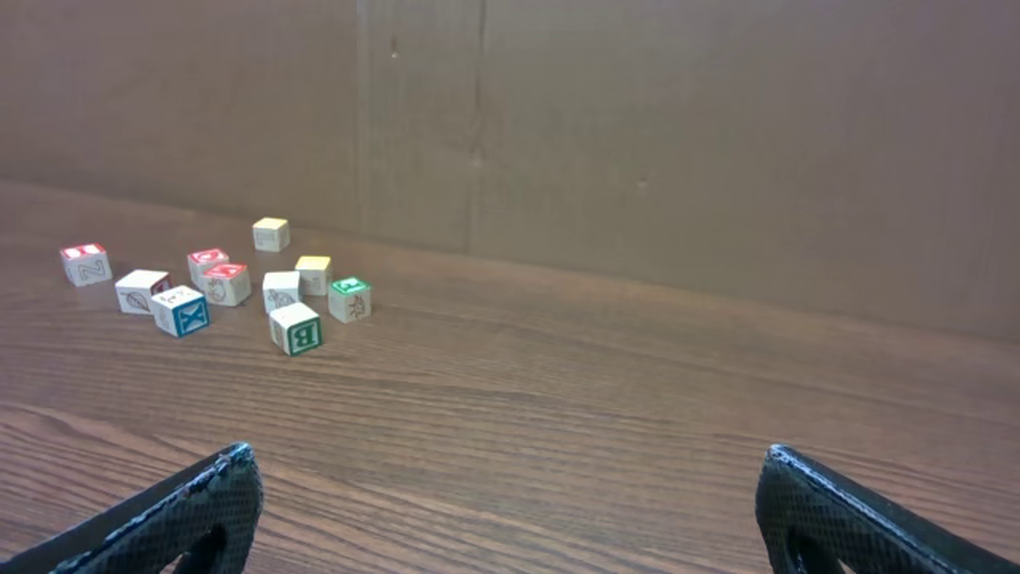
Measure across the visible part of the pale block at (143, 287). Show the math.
Physical size ~ 3.9 cm
Opposite edges: (143, 270), (143, 313)
Size in pixels = 313 - 270 = 43 px
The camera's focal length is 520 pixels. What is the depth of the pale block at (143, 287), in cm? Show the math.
Depth = focal length * physical size / size in pixels = 520 * 3.9 / 43 = 47.2 cm
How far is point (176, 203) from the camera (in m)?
0.728
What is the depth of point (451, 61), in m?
0.565
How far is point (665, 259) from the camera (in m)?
0.600
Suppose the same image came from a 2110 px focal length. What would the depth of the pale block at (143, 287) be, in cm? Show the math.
Depth = focal length * physical size / size in pixels = 2110 * 3.9 / 43 = 191.4 cm
